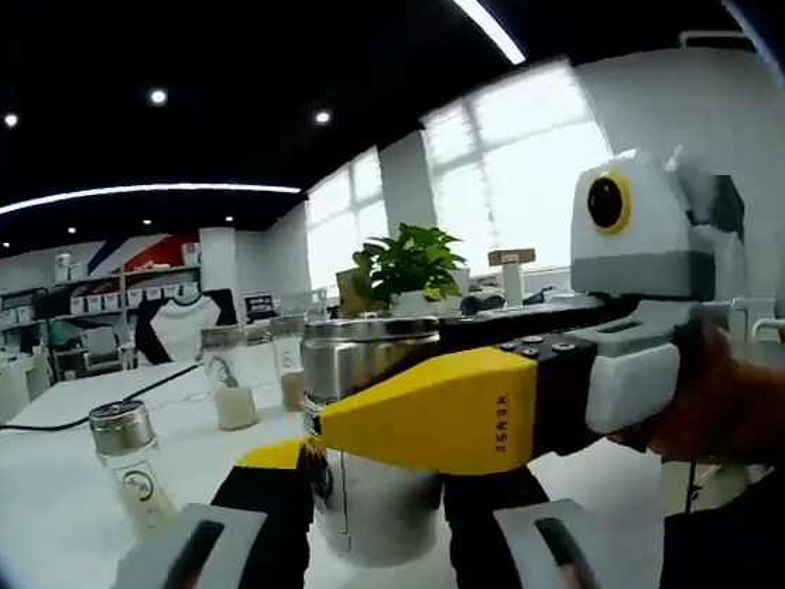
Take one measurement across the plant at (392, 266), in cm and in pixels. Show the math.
Physical size ≈ 39.1 cm
Opposite edges: (355, 273), (460, 255)
Size in pixels = √((460 - 355)² + (273 - 255)²) = 107 px
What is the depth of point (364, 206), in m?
3.501
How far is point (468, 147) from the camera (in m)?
2.413
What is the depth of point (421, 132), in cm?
271.6
